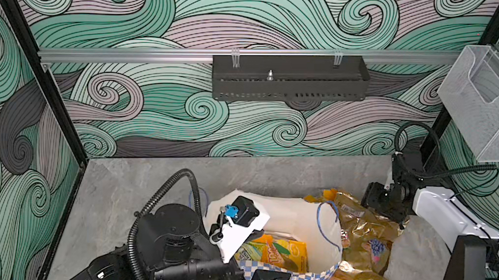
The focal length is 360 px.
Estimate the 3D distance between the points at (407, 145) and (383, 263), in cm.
53.0
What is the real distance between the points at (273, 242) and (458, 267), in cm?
46.8
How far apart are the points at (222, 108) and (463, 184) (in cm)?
77.6
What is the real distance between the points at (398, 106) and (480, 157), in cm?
35.9
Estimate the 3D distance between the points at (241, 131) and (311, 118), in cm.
23.6
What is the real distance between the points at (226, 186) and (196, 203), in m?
0.626
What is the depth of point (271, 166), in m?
1.242
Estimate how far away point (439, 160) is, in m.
1.199
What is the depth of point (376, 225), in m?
0.950
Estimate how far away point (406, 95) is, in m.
1.113
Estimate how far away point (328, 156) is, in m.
1.274
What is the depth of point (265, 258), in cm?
89.0
